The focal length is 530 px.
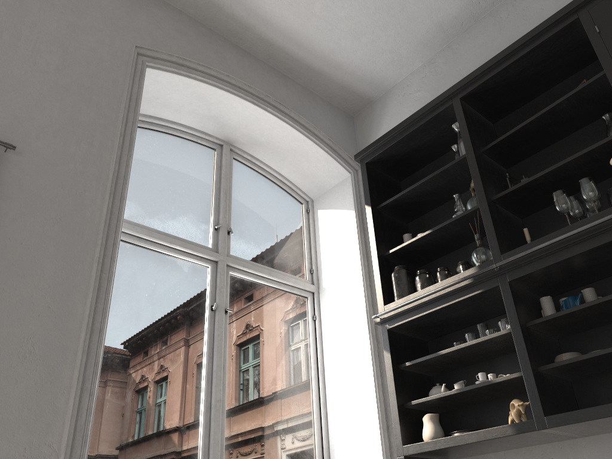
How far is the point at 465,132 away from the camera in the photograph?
10.3 feet

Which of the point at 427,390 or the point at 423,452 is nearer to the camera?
the point at 423,452

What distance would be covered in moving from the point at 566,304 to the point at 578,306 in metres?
0.17

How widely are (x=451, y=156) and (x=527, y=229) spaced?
3.40 feet

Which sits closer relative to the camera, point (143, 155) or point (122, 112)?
point (122, 112)

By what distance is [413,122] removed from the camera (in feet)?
11.5

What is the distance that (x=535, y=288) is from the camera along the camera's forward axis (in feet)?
8.93

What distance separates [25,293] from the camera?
224cm

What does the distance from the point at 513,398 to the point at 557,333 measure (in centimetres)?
44

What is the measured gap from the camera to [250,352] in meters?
3.53

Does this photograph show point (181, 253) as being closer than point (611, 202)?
No

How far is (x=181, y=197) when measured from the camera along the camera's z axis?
3.69 metres

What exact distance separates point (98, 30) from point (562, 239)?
2.79 metres

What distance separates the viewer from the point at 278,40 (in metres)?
4.00

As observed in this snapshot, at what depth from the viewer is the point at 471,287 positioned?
279cm

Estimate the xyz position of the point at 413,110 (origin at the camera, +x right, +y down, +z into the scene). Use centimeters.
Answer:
(85, -97, 417)

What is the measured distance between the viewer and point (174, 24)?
143 inches

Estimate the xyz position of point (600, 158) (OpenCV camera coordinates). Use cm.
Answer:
(147, -38, 264)

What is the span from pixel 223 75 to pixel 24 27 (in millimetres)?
1278

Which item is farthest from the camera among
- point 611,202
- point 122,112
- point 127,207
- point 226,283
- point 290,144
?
point 290,144

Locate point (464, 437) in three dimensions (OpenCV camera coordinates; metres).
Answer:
(0.77, 0.98, 2.56)

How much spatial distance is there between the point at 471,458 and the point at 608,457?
0.72m

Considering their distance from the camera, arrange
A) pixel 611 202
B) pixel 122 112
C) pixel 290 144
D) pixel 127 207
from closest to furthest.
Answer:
pixel 611 202 → pixel 122 112 → pixel 127 207 → pixel 290 144
